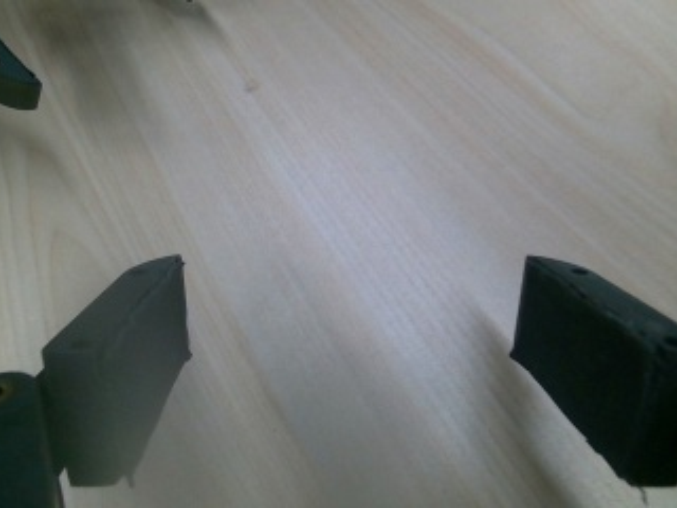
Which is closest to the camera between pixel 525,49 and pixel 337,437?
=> Pixel 337,437
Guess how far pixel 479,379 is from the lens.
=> 0.116 meters
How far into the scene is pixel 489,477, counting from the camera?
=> 0.106 meters
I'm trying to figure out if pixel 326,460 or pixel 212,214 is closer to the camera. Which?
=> Pixel 326,460
